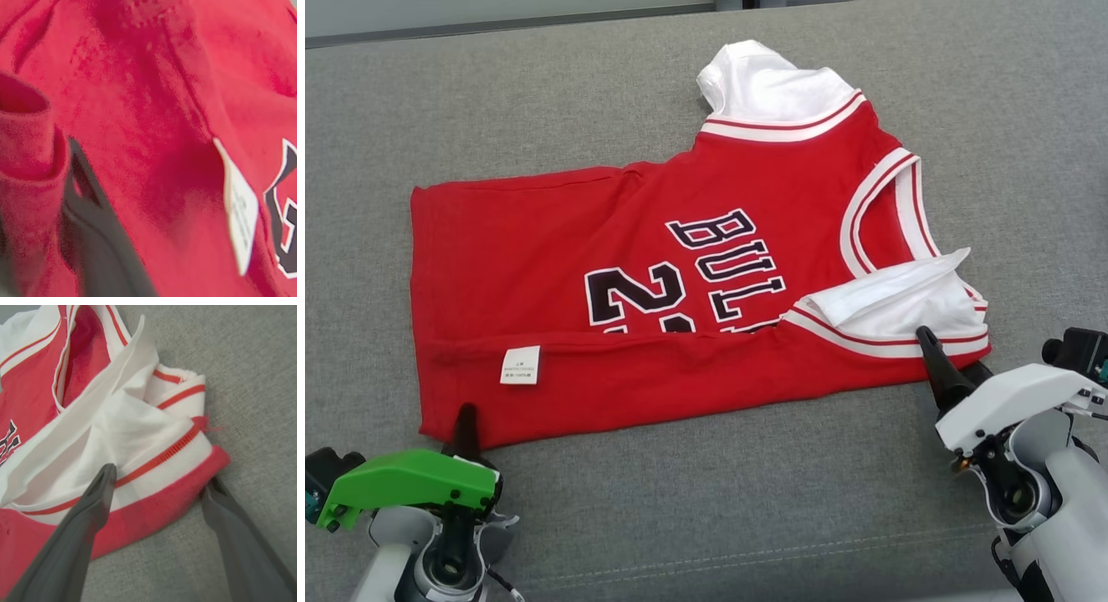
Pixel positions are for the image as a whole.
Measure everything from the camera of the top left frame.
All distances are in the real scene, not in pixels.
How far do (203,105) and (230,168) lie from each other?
0.070 ft

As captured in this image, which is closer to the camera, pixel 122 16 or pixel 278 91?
pixel 122 16

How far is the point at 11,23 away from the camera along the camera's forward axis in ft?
0.298

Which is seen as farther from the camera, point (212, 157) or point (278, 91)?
point (278, 91)

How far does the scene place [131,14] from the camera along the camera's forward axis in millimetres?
112

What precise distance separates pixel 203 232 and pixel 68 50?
0.274 ft

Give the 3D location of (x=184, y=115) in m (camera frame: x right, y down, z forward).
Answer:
(0.010, -0.010, 0.129)

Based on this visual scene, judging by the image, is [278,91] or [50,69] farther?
[278,91]

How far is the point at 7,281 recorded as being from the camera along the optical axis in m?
0.096

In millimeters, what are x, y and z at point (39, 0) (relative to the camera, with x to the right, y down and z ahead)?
(-26, -37, 96)

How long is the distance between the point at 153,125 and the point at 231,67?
85mm

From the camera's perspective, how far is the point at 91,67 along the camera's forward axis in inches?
4.33

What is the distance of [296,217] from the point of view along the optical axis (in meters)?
0.249

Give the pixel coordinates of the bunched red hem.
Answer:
(20, 149)

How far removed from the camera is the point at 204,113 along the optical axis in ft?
0.430

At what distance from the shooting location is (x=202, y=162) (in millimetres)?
139

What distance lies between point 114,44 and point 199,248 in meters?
0.079

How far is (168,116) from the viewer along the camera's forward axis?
0.417ft
